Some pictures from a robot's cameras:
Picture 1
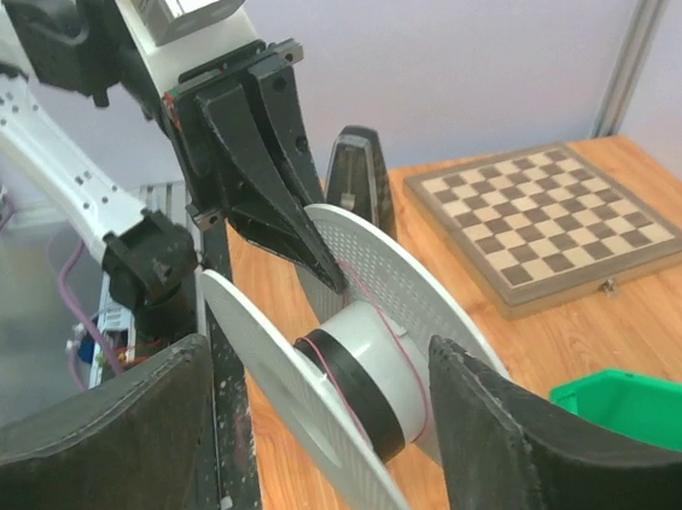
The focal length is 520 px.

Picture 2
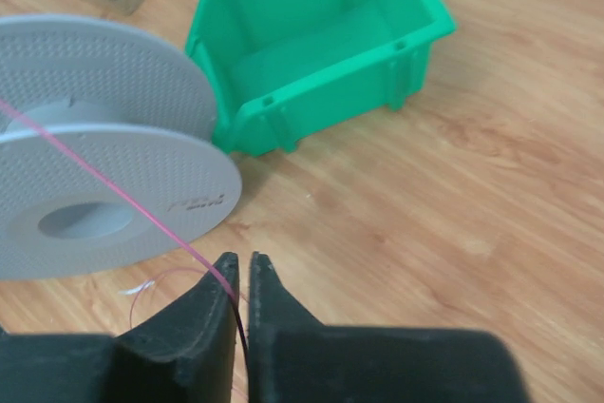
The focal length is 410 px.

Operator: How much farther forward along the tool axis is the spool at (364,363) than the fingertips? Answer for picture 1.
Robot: 51 millimeters
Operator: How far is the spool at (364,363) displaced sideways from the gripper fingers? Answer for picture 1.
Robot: right: 18 millimeters
